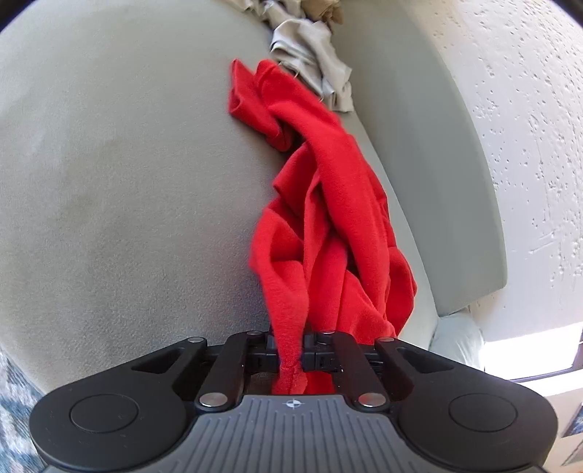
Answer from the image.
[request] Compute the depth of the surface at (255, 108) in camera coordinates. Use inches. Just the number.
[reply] 7.5
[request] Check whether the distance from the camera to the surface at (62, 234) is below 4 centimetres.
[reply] No.
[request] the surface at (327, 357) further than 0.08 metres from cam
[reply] Yes.
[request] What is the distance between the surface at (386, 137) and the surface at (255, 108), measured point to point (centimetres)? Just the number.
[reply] 42.1
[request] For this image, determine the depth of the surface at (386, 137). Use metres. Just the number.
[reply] 0.519
